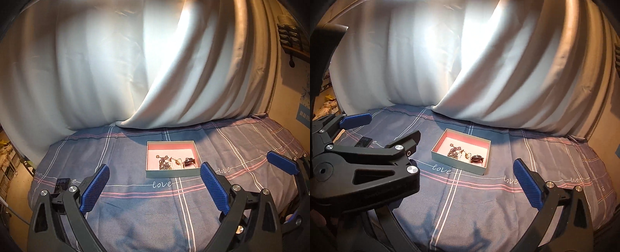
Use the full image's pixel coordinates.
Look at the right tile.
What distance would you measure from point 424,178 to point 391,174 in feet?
1.067

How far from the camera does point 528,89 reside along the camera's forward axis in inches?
16.97

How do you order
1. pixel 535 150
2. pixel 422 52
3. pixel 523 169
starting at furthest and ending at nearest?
pixel 535 150 > pixel 422 52 > pixel 523 169

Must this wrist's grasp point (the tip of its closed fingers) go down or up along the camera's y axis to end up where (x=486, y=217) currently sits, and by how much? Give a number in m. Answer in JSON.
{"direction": "down", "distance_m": 0.215}

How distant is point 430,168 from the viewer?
0.381 meters

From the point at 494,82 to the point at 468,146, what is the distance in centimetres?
28.2

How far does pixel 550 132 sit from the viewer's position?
62.6 cm

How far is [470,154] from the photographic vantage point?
0.468m

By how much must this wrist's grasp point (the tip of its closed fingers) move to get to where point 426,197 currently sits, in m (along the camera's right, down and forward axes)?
(-0.110, 0.171, 0.157)

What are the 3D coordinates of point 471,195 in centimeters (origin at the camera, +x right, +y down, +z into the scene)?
(1.9, 21.5, 31.9)

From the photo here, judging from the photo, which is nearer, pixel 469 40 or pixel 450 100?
pixel 469 40

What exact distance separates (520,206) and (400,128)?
2.008 ft

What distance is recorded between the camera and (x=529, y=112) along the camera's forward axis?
0.512 m

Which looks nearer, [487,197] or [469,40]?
[487,197]

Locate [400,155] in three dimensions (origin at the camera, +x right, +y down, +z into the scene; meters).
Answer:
(-0.047, 0.022, 0.076)

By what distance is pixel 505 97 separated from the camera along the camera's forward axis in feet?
1.523

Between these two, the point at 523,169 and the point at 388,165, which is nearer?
the point at 388,165

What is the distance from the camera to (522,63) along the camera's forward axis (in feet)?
1.219

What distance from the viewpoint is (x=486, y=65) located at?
0.345m

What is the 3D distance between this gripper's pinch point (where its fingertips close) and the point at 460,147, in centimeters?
37.7

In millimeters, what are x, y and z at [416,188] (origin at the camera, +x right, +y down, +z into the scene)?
(-32, 42, 66)

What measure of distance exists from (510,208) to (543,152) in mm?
356

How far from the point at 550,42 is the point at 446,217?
701 mm

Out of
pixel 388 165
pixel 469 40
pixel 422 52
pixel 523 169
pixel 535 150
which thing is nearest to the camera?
pixel 388 165

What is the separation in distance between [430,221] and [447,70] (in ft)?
1.986

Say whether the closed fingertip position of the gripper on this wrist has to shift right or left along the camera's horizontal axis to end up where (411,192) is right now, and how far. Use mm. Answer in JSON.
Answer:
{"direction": "left", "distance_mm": 36}

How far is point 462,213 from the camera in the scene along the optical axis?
25.8cm
